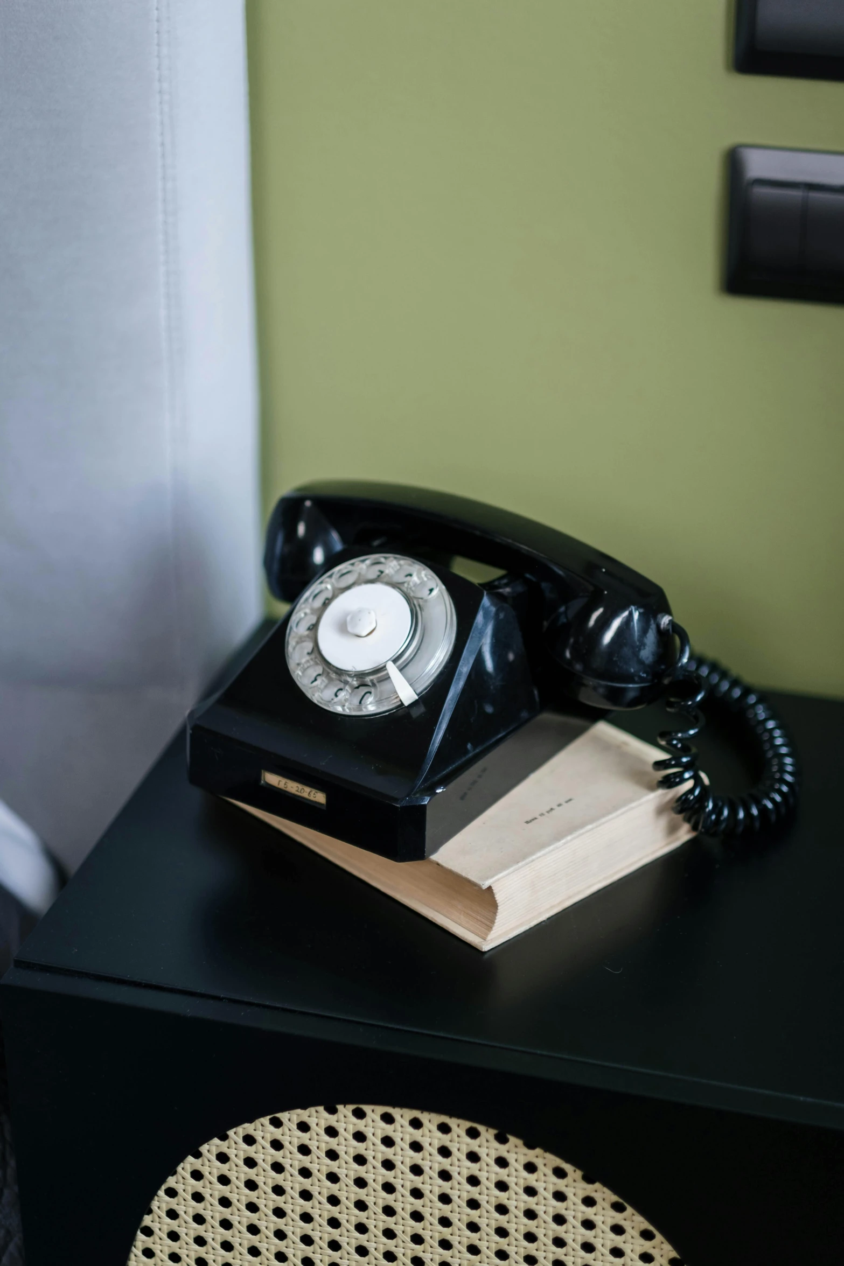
Work out how far the black rotary telephone is from the camera's viewpoint.
[A] 68.6 inches [B] 291.8 inches [C] 33.3 inches [D] 141.5 inches
Answer: [C] 33.3 inches
Give me the depth of the clear plastic dial ring.
[A] 33.7 inches [B] 52.4 inches [C] 127.1 inches [D] 81.6 inches
Answer: [A] 33.7 inches
Find the distance between the black light switch at pixel 773,227 and the surface at 710,540.
[A] 7.8 inches [B] 4.3 inches
Answer: [A] 7.8 inches
I'd like the distance from the camera to the white dial center at pixel 364,627.
[A] 10.4 inches [B] 5.8 inches [C] 18.7 inches [D] 33.6 inches
Answer: [D] 33.6 inches
